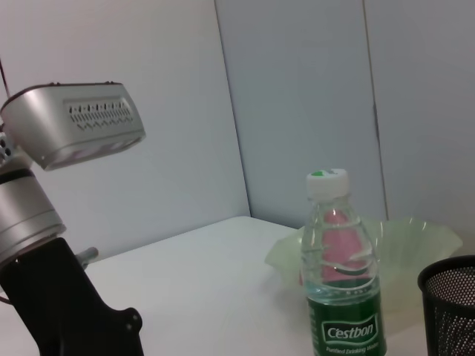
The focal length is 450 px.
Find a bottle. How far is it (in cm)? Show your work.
Pixel: (341, 289)
Opposite edges: (302, 268), (376, 260)
Size in pixels = √((376 - 302)² + (268 - 260)²) = 74 px
True size ≈ 5.8 cm
Depth = focal length · true size / size in pixels = 450 · 5.8 / 74 = 35.3 cm
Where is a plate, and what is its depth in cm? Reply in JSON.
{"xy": [415, 245], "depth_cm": 56.8}
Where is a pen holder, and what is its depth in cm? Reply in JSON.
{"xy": [448, 304], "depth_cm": 27.9}
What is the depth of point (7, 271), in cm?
31.0
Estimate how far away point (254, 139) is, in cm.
92.2
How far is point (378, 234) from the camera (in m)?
0.618
